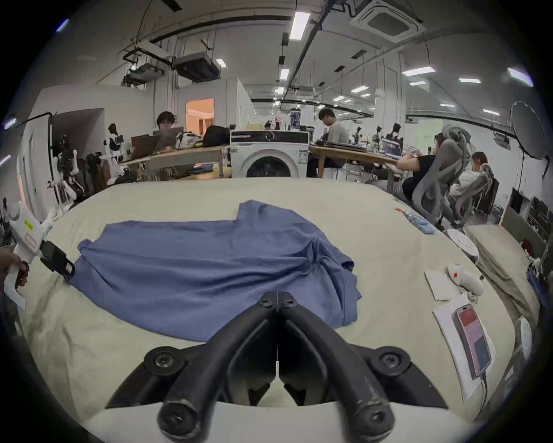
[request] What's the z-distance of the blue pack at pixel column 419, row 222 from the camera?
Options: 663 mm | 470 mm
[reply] 470 mm
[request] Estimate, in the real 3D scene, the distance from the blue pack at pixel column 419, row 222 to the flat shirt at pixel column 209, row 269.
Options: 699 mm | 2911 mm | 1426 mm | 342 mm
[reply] 699 mm
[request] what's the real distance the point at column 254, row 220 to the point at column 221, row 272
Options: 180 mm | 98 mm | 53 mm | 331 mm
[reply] 180 mm
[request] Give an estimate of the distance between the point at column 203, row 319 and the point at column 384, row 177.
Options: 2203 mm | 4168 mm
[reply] 4168 mm
